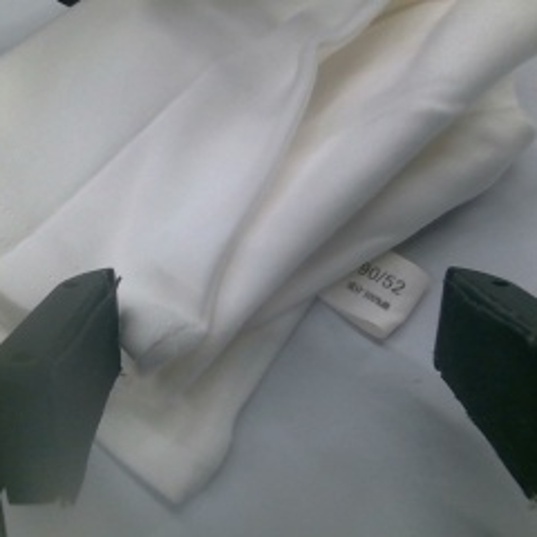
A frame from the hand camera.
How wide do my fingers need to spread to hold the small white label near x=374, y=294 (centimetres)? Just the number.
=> 1.9
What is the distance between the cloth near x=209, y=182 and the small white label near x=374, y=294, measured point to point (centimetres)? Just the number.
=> 5.4
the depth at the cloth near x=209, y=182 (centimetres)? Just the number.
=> 12.5
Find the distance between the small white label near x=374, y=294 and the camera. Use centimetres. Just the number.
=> 13.2
